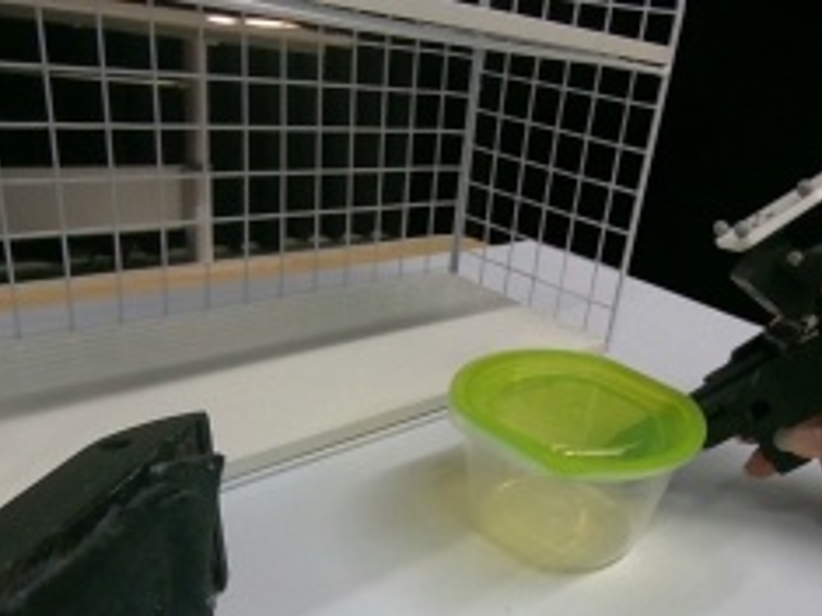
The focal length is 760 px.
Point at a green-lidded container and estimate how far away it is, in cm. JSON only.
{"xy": [582, 432], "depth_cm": 35.9}
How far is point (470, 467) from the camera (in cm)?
31.5
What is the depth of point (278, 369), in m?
0.40
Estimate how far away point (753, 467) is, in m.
0.38
